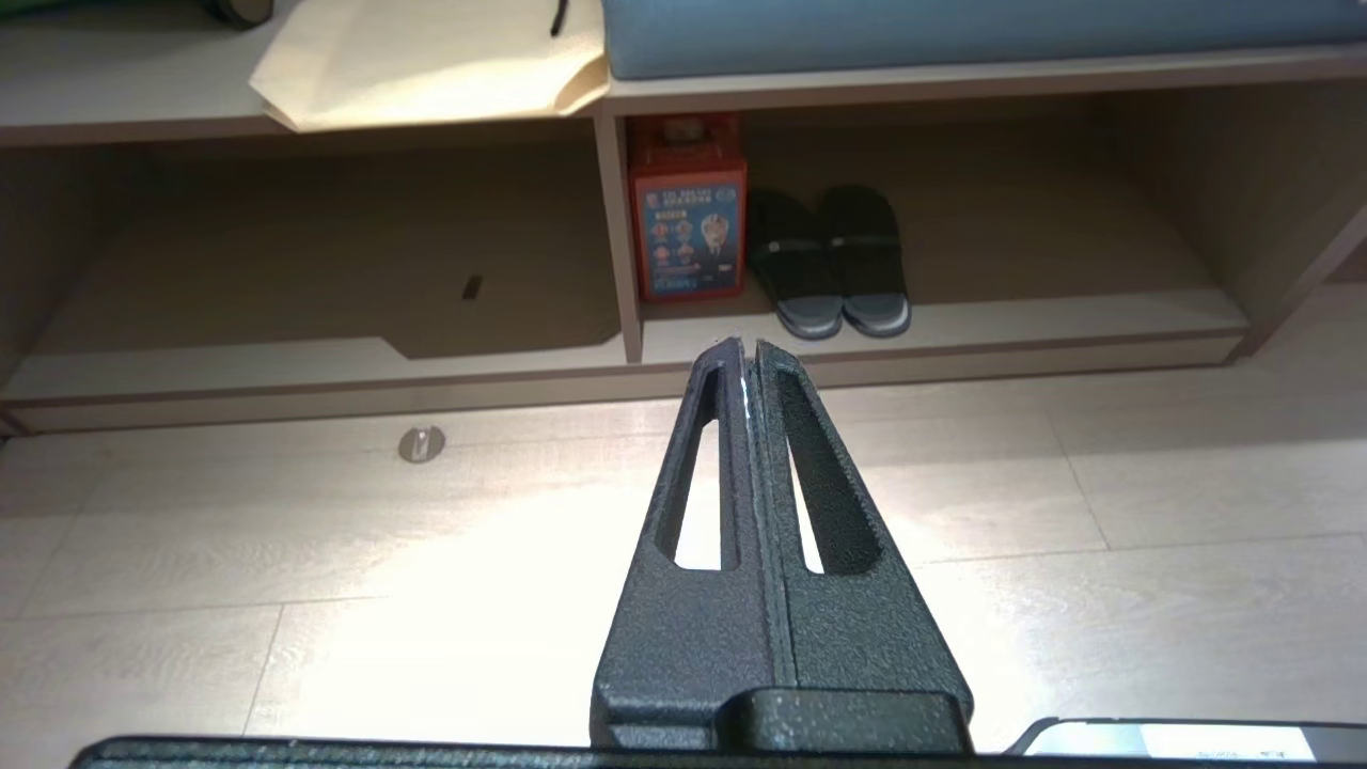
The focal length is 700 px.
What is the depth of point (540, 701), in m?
0.687
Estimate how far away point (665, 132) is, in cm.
82.1
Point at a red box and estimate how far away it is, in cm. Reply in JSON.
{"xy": [686, 145], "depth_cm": 81.0}
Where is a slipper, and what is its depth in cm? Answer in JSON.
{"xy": [857, 215], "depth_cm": 96.9}
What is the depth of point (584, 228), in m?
1.012
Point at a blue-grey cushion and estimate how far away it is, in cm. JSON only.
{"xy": [676, 38], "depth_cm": 58.5}
